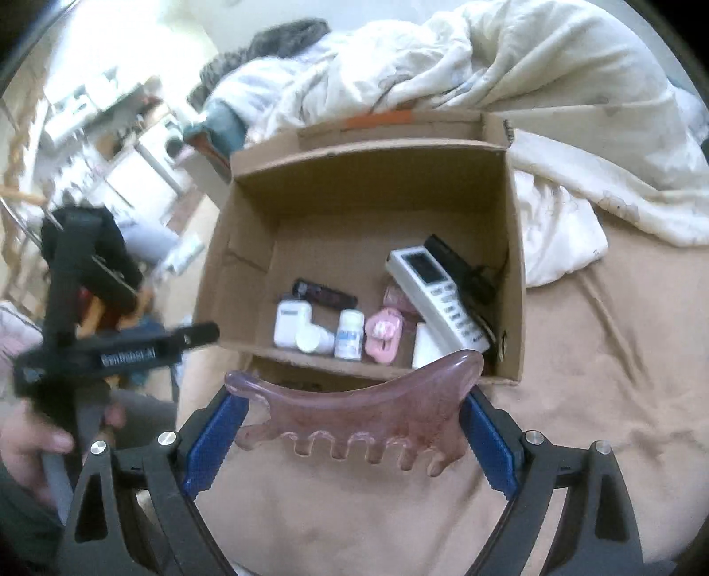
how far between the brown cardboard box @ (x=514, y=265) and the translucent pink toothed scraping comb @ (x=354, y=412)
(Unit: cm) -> 14.9 cm
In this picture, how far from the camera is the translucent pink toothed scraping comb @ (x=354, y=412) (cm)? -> 9.6 cm
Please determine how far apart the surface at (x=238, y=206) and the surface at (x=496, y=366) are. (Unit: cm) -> 31.5 cm
